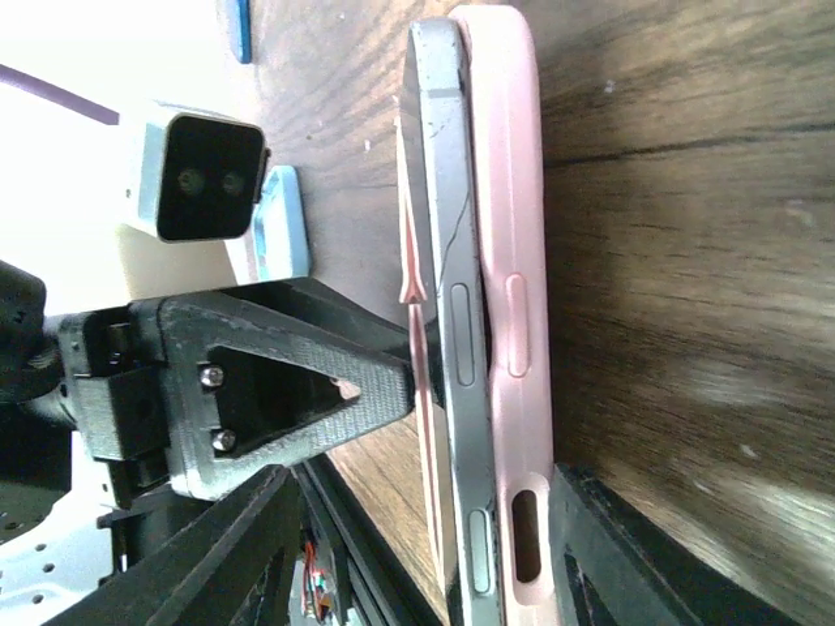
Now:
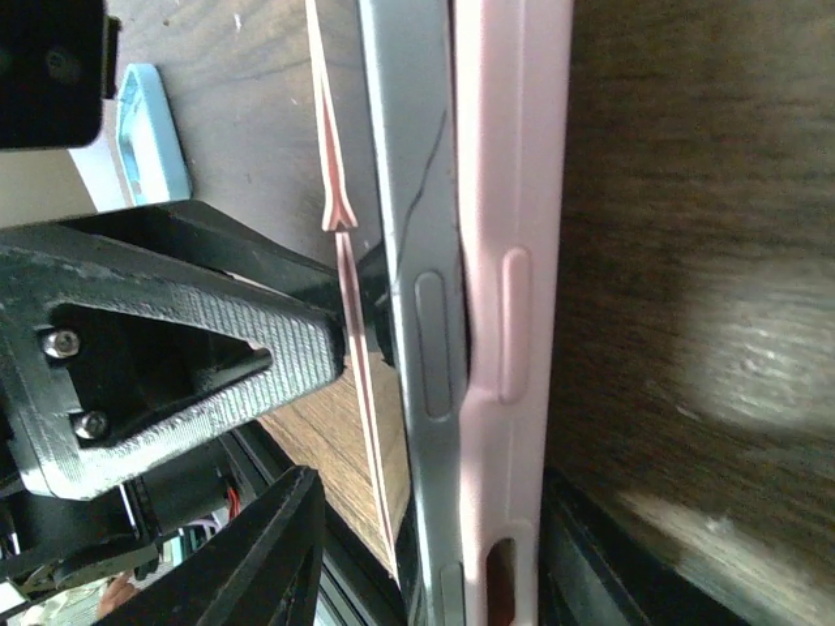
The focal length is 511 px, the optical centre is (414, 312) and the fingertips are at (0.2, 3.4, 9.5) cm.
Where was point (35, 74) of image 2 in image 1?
[216, 191]
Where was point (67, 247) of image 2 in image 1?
[224, 306]
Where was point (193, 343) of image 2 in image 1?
[300, 389]
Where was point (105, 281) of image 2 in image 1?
[247, 331]
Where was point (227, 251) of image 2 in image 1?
[333, 315]
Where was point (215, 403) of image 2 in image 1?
[315, 429]
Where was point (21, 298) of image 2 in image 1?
[192, 340]
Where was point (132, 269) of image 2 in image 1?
[266, 323]
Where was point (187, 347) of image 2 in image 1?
[294, 392]
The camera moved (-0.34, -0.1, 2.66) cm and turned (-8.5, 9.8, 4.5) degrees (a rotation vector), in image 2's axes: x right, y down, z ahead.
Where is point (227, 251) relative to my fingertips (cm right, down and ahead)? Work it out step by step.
In image 1: (333, 315)
Lens distortion: small
With the camera's turn undone = (333, 315) rotated by (8.5, -9.8, -4.5) degrees = (236, 247)
Shift in x = 236 - 227 = 9 px, too small to triangulate
Depth: about 14.3 cm
Right of the camera = (x - centre x) * depth / focal length = (227 - 414) * 14.3 / 511 = -5.2 cm
Down from the camera = (y - centre y) * depth / focal length = (251 - 312) * 14.3 / 511 = -1.7 cm
From the fingertips = (right, down, depth) - fingertips = (-5.2, -1.7, 14.3) - (0.2, 3.4, 9.5) = (-5.4, -5.1, 4.8) cm
If I closed now, would that point be between the fingertips? no
